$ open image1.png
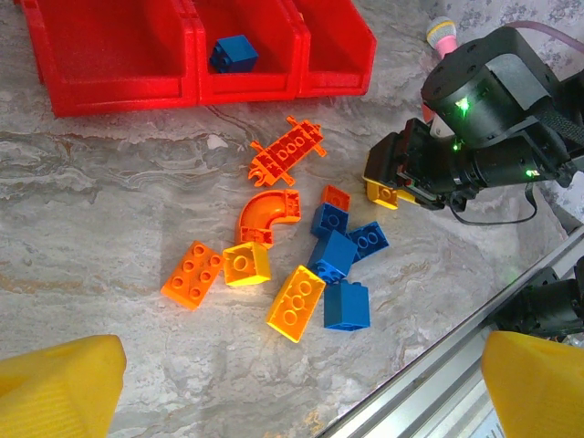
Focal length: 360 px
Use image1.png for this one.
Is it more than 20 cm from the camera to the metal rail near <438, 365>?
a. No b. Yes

b.

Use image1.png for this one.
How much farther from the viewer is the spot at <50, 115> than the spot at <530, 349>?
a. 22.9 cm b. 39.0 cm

a.

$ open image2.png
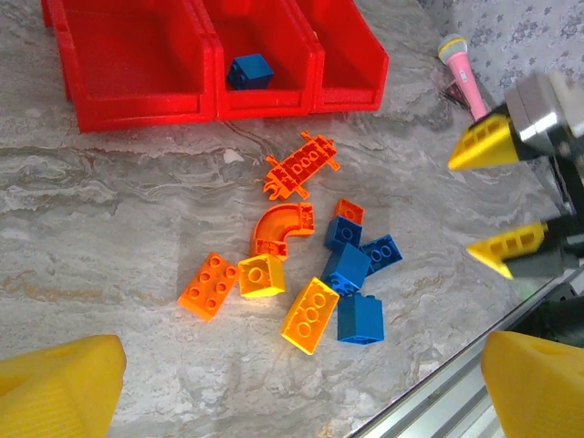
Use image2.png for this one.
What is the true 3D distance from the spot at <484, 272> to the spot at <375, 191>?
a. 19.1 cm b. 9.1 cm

a.

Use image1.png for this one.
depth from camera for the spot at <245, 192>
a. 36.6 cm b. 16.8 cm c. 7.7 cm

a.

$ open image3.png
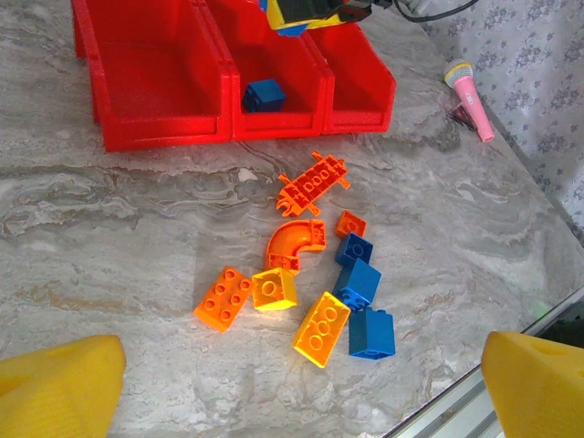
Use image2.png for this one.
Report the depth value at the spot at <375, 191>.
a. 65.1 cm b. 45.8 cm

b.

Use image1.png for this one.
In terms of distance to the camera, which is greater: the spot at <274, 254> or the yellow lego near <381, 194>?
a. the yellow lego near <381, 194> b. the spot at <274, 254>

a.

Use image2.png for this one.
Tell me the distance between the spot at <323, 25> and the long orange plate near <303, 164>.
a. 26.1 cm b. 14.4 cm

a.

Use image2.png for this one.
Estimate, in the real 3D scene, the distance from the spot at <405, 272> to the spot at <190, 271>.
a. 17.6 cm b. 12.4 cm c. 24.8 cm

c.

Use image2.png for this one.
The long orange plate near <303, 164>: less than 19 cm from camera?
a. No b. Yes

a.

